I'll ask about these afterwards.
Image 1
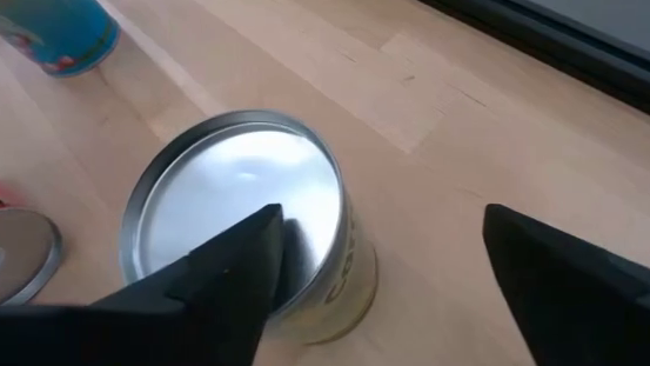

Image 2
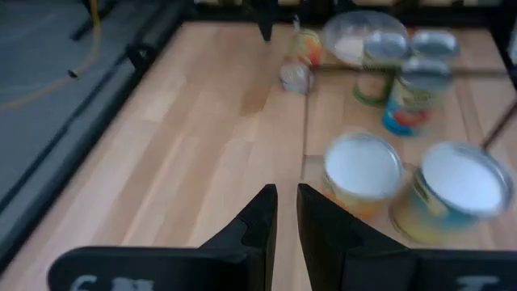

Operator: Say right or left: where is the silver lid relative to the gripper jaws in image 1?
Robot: Left.
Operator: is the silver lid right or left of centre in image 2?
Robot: Right.
